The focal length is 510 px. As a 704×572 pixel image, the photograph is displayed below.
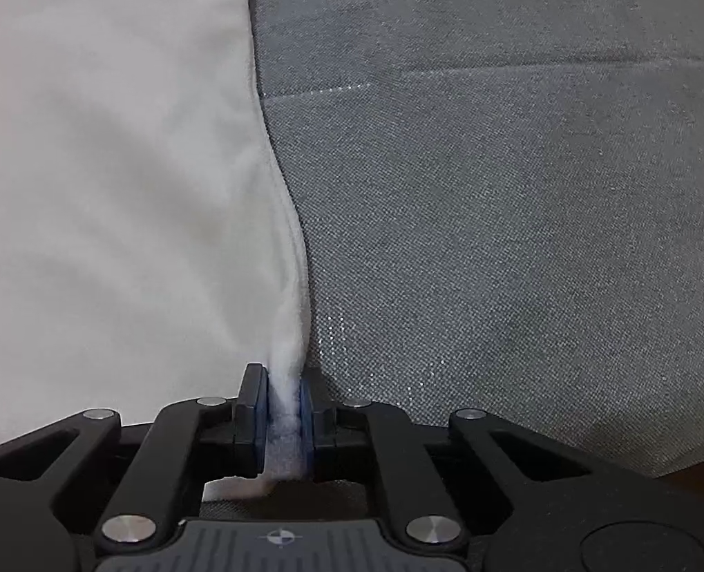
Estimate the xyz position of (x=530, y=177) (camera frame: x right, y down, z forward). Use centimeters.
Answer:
(7.1, -4.1, 19.5)

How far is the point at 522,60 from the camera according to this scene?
0.211m

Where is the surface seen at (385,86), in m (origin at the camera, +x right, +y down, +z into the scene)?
(0.016, -0.084, 0.209)

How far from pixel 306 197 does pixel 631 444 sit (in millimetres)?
155

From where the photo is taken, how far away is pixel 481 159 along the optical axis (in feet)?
0.648

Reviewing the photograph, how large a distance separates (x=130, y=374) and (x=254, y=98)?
12.4 cm

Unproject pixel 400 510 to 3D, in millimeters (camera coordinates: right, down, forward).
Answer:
(7, 29, 64)

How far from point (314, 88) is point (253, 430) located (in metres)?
0.161

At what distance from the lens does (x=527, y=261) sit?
0.185 m

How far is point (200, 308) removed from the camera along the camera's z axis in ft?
0.542

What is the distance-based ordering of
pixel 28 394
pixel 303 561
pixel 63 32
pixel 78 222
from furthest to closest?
pixel 63 32 > pixel 78 222 > pixel 28 394 > pixel 303 561

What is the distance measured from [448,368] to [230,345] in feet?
0.242

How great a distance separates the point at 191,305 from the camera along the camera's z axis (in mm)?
166

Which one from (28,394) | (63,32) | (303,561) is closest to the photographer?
(303,561)

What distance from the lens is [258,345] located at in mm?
162

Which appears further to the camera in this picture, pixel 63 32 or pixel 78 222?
pixel 63 32

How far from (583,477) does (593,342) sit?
0.120 m

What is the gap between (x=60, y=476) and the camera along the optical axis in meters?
0.063

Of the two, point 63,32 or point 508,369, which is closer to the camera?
point 508,369

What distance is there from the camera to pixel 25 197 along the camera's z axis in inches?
7.81

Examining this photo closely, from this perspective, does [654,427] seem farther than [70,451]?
Yes

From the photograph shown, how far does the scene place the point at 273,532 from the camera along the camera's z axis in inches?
2.31

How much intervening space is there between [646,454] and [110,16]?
31.9 cm
